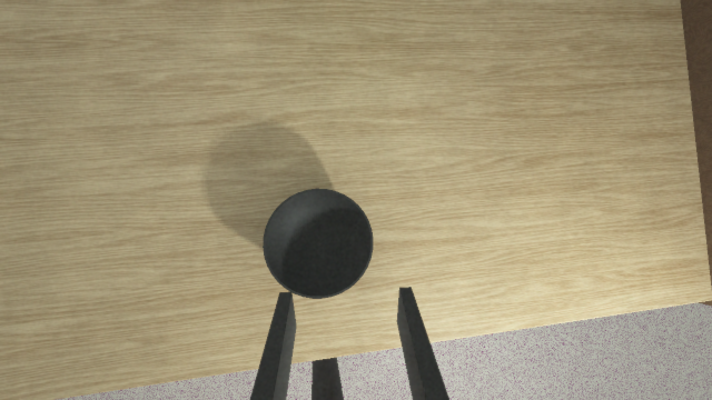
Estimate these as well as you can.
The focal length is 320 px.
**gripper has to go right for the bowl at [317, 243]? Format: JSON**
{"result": false}

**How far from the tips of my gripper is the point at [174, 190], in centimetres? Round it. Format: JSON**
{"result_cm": 40}

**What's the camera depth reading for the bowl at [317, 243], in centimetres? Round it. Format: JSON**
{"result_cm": 46}

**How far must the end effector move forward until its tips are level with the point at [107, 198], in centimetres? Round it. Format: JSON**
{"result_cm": 30}

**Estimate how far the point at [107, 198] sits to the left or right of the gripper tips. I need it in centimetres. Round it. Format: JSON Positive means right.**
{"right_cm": -32}

